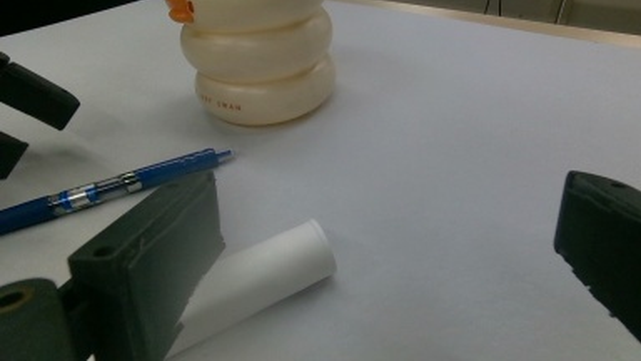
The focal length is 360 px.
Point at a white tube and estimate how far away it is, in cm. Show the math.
Pixel: (269, 271)
Edges: (228, 258), (255, 311)
Size in pixels = √((255 - 228)² + (311 - 258)²) = 59 px
Physical size ≈ 2.3 cm
Distance from the camera = focal length · physical size / size in pixels = 360 · 2.3 / 59 = 14.0 cm
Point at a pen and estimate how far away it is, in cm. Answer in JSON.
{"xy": [50, 206], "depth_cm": 18.6}
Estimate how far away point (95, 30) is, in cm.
43.6
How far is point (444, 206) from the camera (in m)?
0.185
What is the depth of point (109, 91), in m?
0.306
